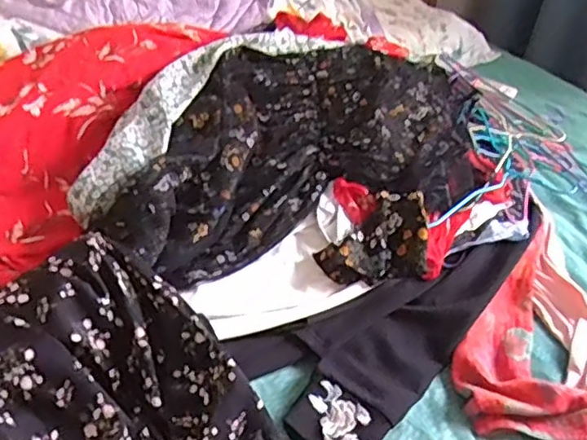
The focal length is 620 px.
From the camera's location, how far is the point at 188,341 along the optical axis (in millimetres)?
651

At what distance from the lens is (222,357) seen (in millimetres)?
630

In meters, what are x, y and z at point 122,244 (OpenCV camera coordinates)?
(-0.194, 0.027, 0.707)

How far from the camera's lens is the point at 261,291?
761 millimetres

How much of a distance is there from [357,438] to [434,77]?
0.696m

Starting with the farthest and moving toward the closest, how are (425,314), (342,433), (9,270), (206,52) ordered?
(206,52)
(425,314)
(9,270)
(342,433)

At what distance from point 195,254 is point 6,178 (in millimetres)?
292

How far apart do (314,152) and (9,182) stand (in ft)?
1.359

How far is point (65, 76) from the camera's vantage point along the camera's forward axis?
88.2cm

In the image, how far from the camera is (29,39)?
0.955 m

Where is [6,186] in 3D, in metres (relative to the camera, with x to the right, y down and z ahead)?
(-0.385, -0.045, 0.834)

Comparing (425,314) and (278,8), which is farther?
(278,8)

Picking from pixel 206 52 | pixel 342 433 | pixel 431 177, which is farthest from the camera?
pixel 206 52

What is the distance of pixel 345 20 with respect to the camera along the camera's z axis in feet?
4.152

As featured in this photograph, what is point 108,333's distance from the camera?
0.652 meters

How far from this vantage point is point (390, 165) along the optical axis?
0.873 m

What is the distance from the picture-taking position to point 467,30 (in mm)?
1416

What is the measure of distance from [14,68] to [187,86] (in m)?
0.249

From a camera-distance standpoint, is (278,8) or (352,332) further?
(278,8)

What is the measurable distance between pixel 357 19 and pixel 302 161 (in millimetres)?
557

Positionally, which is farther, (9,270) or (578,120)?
(578,120)

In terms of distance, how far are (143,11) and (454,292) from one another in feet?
2.201

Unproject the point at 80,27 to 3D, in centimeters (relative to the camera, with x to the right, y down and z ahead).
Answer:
(-33.9, -30.6, 98.9)
